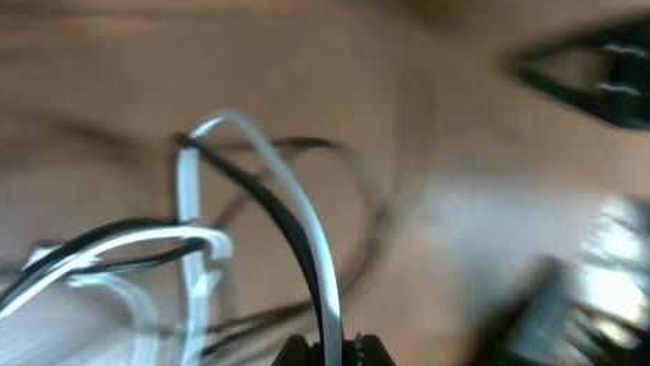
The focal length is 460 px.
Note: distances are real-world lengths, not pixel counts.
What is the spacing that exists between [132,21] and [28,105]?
0.070 m

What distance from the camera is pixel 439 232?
436 millimetres

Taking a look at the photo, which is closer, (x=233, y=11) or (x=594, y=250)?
(x=233, y=11)

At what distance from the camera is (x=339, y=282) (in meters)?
0.350

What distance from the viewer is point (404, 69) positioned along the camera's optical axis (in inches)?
15.82

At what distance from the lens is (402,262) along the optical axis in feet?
1.313

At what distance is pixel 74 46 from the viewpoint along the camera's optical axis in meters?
0.230

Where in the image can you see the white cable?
[321,250]

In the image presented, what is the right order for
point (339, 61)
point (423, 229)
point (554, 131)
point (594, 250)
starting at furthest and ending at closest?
1. point (594, 250)
2. point (554, 131)
3. point (423, 229)
4. point (339, 61)

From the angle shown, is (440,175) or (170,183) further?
(440,175)

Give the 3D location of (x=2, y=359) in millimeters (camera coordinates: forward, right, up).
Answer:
(208, -149, -82)

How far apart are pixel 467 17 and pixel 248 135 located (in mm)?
296

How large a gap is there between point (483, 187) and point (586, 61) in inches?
9.33

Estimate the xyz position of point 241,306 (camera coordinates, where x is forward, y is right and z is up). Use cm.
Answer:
(29.2, -5.4, -8.0)

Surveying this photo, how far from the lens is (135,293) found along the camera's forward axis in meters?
0.248

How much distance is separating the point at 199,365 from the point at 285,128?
0.529 ft

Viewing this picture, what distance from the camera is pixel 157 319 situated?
0.256 metres

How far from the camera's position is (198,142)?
0.898ft
